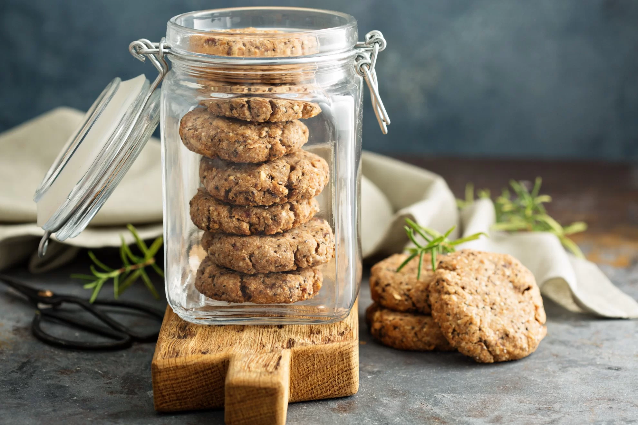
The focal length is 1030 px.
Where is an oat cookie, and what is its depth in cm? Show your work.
Location: (273, 249)
Edges: (208, 254), (333, 244)
Span in pixels = sqrt((333 - 208)^2 + (254 - 244)^2) = 125 px
Actual span ≈ 6.5 cm
Depth = focal length * actual span / span in pixels = 1030 * 6.5 / 125 = 53.6 cm
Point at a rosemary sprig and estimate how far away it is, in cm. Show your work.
Location: (527, 212)
Edges: (466, 186), (584, 256)
Span in pixels = sqrt((584 - 466)^2 + (256 - 186)^2) = 137 px
Actual span ≈ 10.2 cm
Depth = focal length * actual span / span in pixels = 1030 * 10.2 / 137 = 76.7 cm
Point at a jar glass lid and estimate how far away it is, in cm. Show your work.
Location: (100, 150)
Edges: (39, 255), (163, 41)
Span in pixels = sqrt((163 - 39)^2 + (255 - 41)^2) = 247 px
Actual span ≈ 13.2 cm
Depth = focal length * actual span / span in pixels = 1030 * 13.2 / 247 = 55.0 cm
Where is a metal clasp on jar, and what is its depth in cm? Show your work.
Location: (370, 73)
Edges: (366, 33), (384, 133)
Span in pixels = sqrt((384 - 366)^2 + (133 - 33)^2) = 102 px
Actual span ≈ 5.4 cm
Depth = focal length * actual span / span in pixels = 1030 * 5.4 / 102 = 54.5 cm
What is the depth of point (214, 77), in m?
0.525
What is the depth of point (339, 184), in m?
0.553
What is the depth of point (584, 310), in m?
0.638
